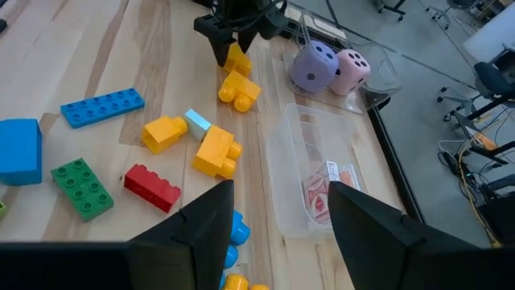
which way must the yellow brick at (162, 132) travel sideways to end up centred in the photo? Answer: right
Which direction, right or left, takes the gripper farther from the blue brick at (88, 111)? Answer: right
